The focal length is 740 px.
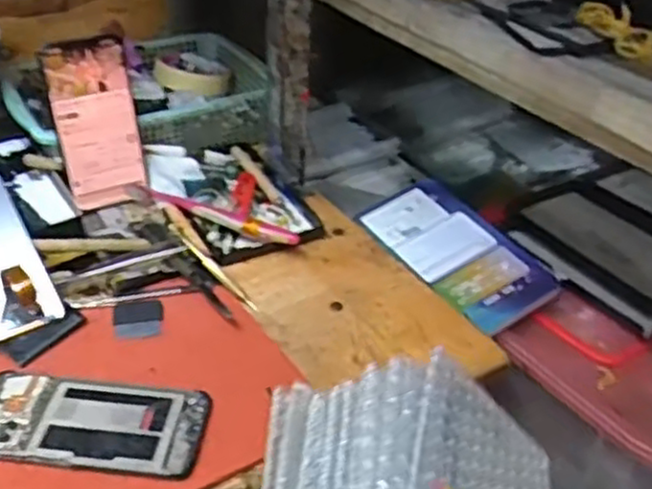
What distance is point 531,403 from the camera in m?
0.633

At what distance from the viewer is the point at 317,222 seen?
0.687m

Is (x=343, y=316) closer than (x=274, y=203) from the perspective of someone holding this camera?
Yes

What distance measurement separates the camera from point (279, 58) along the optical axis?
2.151ft

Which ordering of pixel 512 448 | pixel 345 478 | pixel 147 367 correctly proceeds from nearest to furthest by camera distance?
pixel 345 478
pixel 512 448
pixel 147 367

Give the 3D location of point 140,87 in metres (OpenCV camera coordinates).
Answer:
(-0.196, -0.165, 0.775)

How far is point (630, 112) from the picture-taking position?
0.416 meters

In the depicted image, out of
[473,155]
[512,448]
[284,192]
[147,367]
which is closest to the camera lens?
[512,448]

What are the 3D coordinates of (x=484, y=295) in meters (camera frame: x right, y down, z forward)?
(0.132, 0.043, 0.629)

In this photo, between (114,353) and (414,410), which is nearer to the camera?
(414,410)

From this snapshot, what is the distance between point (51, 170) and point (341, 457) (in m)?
0.459

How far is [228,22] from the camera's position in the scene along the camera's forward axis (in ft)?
3.126

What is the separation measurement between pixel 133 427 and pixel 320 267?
22.3cm

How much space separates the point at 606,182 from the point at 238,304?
1.280 feet

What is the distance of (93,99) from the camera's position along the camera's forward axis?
654mm

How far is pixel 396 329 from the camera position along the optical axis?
590mm

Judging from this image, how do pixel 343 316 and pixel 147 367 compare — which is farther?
pixel 343 316

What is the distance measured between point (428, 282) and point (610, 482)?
21.2 cm

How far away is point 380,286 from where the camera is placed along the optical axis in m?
0.623

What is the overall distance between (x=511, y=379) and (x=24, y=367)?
391 millimetres

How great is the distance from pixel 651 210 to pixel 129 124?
48.7 centimetres

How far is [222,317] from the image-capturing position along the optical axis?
0.582 m

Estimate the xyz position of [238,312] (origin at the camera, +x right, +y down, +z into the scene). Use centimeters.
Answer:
(-7.0, 5.4, 59.1)
